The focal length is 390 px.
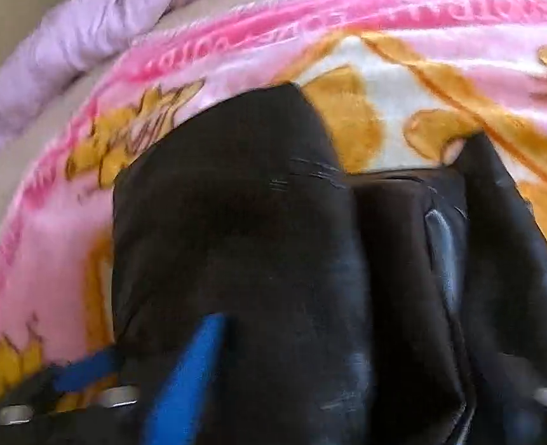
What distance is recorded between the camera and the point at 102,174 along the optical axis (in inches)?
17.73

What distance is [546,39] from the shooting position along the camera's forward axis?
0.994 ft

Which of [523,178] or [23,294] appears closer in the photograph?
[523,178]

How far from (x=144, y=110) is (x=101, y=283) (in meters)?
0.262

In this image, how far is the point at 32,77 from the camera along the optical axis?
2.342 ft

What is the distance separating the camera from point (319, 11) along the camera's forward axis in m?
0.485

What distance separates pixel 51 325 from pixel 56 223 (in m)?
0.144

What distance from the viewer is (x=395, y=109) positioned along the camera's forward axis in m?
0.317

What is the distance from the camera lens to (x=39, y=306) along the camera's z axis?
1.176 feet

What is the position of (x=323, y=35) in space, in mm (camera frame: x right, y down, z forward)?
(53, -224, 429)

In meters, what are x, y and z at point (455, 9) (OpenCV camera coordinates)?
(0.208, -0.258, 0.379)

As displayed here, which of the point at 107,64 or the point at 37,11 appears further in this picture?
the point at 37,11

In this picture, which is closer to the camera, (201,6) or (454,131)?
(454,131)

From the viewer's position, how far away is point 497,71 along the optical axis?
0.296m

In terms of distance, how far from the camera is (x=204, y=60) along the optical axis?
510 millimetres

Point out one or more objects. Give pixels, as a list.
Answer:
- black leather garment [278, 248]

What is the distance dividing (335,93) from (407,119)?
8.4 centimetres

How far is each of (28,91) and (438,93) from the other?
2.800 feet
